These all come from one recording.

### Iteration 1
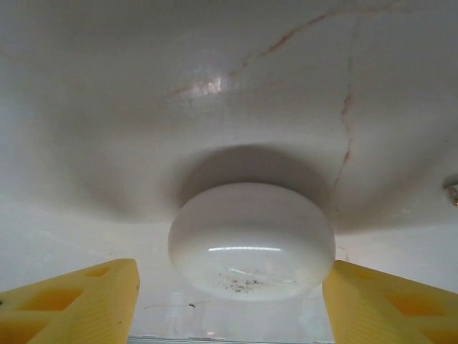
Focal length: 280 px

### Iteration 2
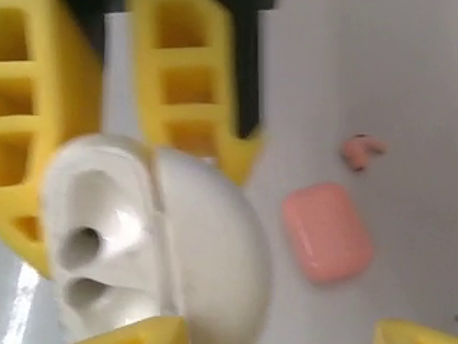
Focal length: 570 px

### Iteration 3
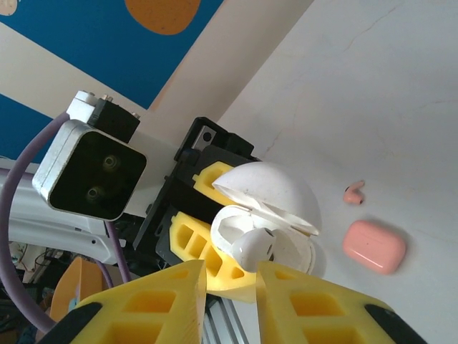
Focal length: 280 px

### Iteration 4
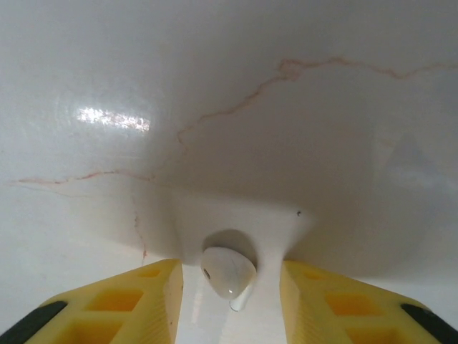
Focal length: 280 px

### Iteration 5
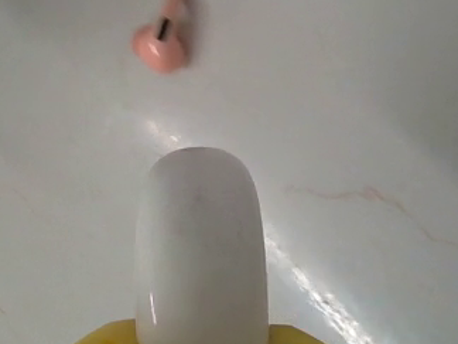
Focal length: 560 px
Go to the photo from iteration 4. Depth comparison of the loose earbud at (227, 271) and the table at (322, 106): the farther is the loose earbud.
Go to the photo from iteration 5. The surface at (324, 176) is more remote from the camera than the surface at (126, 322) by 87 mm.
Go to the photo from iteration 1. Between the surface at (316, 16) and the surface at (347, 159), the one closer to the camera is the surface at (316, 16).
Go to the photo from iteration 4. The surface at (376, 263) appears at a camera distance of 86 mm.
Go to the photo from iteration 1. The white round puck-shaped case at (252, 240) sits 69 mm from the camera.
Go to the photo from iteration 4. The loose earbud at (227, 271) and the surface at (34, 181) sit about 63 mm from each other.
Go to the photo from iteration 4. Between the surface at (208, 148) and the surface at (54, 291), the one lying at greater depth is the surface at (54, 291).
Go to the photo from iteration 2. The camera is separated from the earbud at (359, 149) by 368 mm.
